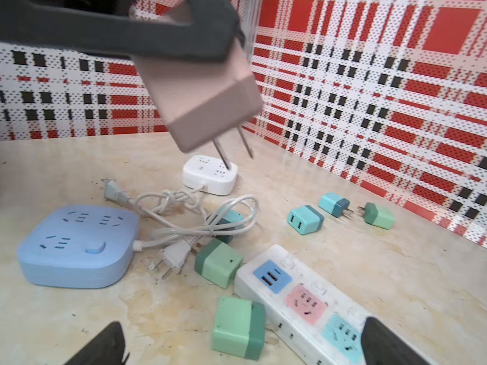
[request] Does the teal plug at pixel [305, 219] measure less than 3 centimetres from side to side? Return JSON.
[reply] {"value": false}
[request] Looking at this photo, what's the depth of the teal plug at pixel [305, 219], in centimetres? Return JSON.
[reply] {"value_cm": 38.4}
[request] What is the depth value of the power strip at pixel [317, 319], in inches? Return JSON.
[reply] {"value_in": 9.0}
